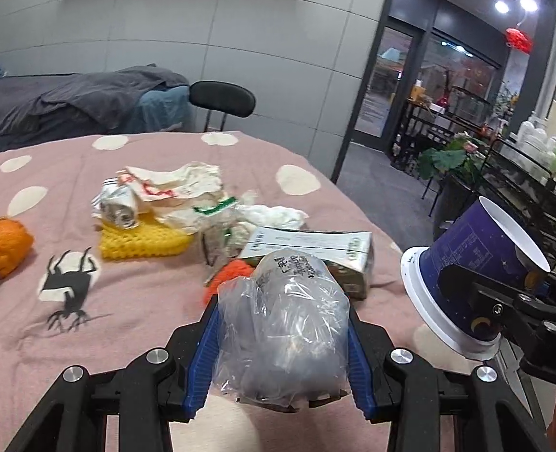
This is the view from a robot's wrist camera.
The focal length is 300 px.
Along the optical axis, point [109, 56] is offset behind point [450, 240] by 106.6 cm.
Point [450, 240] lies at a distance from point [295, 81] of about 128.8 cm.
The camera sees point [295, 37] at a depth of 113.1 cm.
As far as I can tell, point [441, 14] is 308.1 cm from the camera.
The camera sees point [206, 96] at a depth of 118.0 cm.
Point [295, 81] appears at a camera distance of 124.3 cm.
